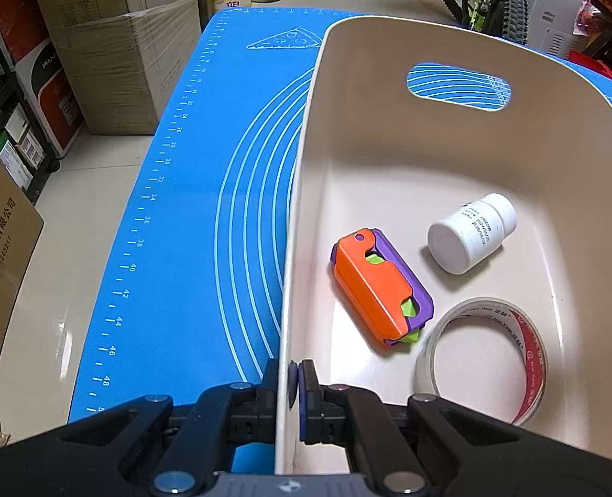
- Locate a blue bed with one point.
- The camera can't see the blue bed from here.
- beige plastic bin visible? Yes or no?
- yes
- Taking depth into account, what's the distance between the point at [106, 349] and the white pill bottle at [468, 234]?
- ~238 mm
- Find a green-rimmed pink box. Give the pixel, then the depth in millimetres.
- The camera can't see the green-rimmed pink box from here.
